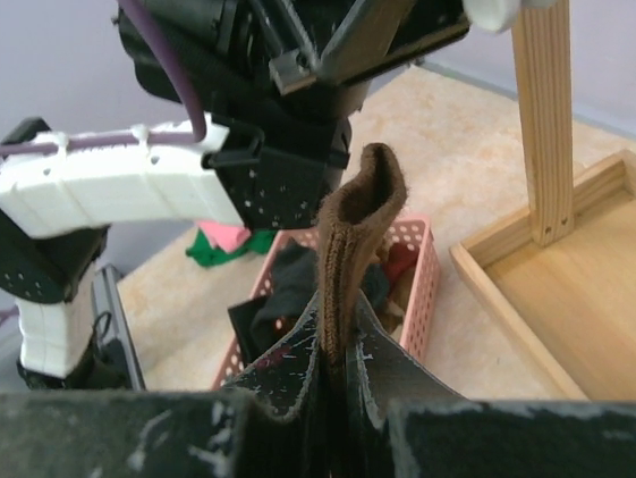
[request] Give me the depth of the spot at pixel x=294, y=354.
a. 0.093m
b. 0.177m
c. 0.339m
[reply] a.
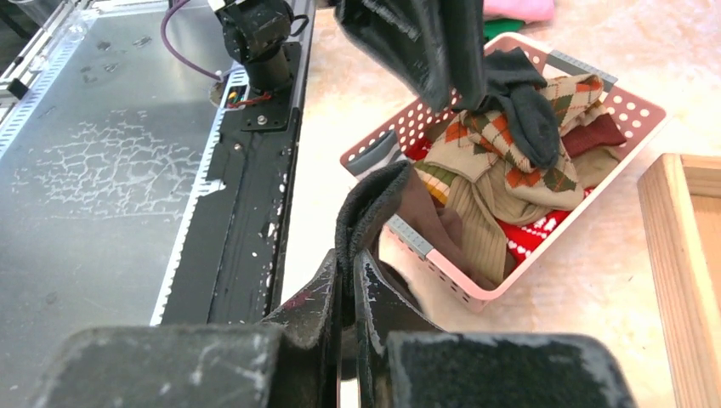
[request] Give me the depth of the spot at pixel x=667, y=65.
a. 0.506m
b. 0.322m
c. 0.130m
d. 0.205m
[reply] a.
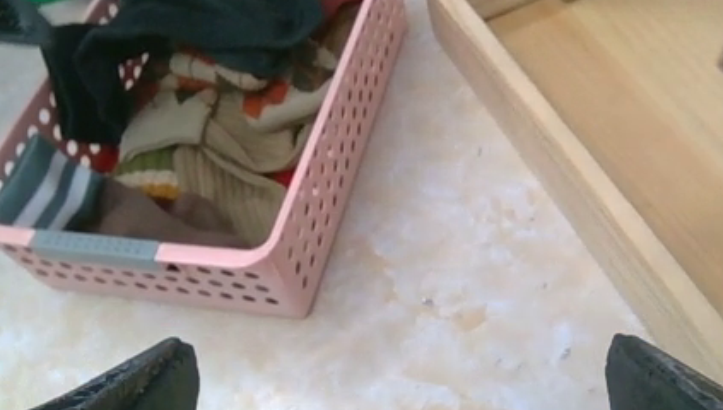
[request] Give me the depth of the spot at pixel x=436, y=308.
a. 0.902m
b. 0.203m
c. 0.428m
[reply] c.
